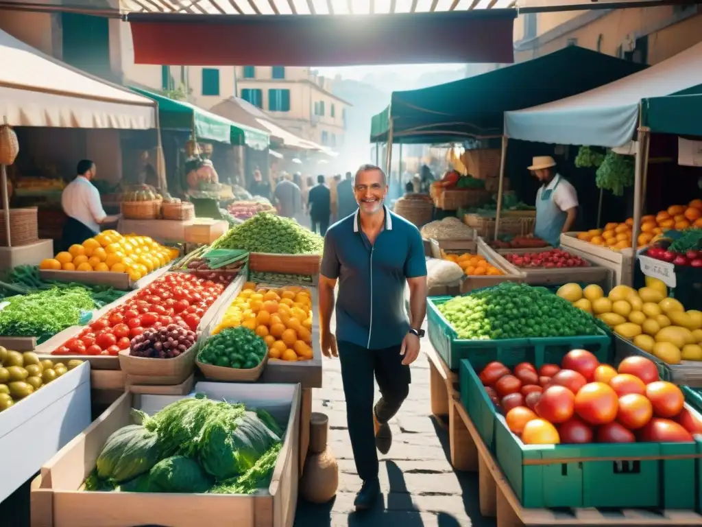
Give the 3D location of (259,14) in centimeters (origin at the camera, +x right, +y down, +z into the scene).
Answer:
(-82, -224, 614)

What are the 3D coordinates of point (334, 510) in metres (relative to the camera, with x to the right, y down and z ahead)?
(-0.10, 1.51, 4.16)

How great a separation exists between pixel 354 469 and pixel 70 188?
5478 millimetres

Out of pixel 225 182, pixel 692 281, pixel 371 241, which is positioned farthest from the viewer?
pixel 225 182

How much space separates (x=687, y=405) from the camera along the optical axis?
368 centimetres

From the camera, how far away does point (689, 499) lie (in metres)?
3.20

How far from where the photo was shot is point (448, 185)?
12930 millimetres

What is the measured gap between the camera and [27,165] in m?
13.8

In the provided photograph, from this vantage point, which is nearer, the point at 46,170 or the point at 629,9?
the point at 629,9

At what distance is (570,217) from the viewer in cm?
862

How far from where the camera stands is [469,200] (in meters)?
12.6

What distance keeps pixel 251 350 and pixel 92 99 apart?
13.5 feet

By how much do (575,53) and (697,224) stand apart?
3.74 meters

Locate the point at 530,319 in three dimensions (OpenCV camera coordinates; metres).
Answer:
(1.25, 0.39, 4.75)

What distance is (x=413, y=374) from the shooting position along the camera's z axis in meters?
7.02

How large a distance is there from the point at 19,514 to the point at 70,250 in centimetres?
396

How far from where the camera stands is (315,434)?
4254 mm

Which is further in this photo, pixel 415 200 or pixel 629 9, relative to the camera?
pixel 415 200

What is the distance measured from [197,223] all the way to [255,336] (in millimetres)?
5462

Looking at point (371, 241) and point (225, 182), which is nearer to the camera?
point (371, 241)

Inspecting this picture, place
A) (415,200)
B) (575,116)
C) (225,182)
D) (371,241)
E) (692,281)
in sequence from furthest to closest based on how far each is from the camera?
(225,182) > (415,200) > (575,116) > (692,281) > (371,241)

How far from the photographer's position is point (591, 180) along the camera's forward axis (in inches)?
462

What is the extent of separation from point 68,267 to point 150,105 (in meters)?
3.16
